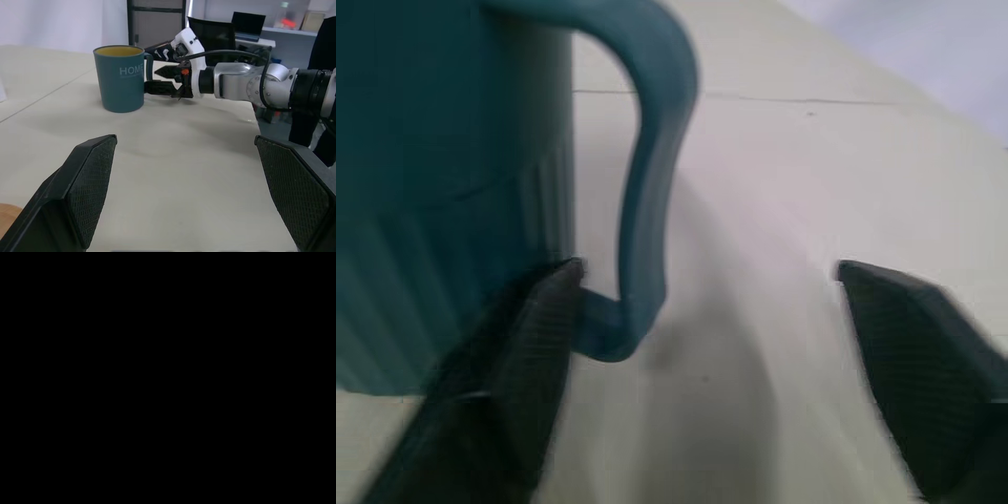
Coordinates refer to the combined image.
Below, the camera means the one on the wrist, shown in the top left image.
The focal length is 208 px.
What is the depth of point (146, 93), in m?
0.42
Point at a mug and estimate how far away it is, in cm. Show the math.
Position in the image: (121, 79)
Opposite edges: (98, 79), (143, 79)
Size in pixels = 143 − 98 = 45 px
Real size ≈ 7.4 cm
Depth = focal length × real size / size in pixels = 208 × 7.4 / 45 = 34.2 cm
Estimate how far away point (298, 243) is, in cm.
6.3
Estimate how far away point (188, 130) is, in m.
0.32
